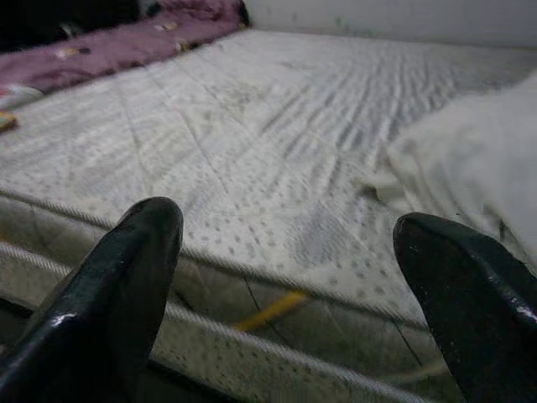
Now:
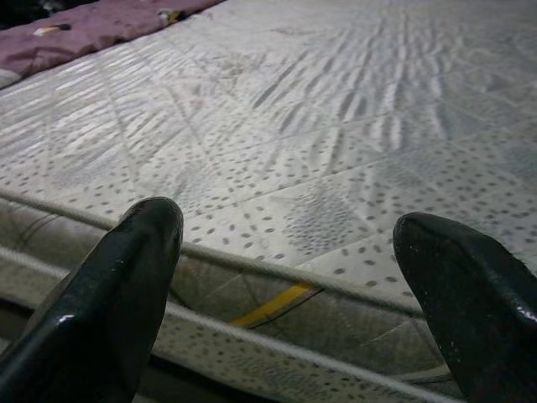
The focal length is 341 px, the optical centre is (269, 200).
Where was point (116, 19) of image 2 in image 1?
[133, 46]
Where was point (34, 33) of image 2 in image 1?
[57, 55]
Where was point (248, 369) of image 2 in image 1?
[244, 375]
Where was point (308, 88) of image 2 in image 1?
[310, 119]
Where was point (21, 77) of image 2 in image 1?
[43, 95]
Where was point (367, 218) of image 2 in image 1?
[360, 237]
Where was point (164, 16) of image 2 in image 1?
[178, 45]
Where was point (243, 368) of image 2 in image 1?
[239, 373]
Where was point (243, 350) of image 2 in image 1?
[241, 355]
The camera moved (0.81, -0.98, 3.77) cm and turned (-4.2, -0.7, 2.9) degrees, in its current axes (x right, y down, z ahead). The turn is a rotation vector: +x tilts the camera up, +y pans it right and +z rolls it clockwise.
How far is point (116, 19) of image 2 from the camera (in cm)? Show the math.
In image 1: (133, 46)
Lens distortion: small
With the camera's turn undone = (133, 46) rotated by (4.2, 0.7, -2.9) degrees = (125, 23)
Parallax in x = 125 − 116 = 9 px, too small to triangulate
Depth ≈ 102.8 cm
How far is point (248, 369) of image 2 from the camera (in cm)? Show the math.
In image 1: (244, 375)
Lens distortion: small
With the camera's turn undone = (244, 375) rotated by (4.2, 0.7, -2.9) degrees = (257, 345)
Parallax in y = 345 − 369 = -24 px
Pixels from centre = 345 − 200 = 145 px
Depth = (focal length × move down − pixels from centre × move ahead) ÷ parallax = (341 × (-0.98) − 145 × 3.77) ÷ (-24) = (-334.18 − 546.65) ÷ (-24) = -880.83 ÷ (-24) = 36.7 cm
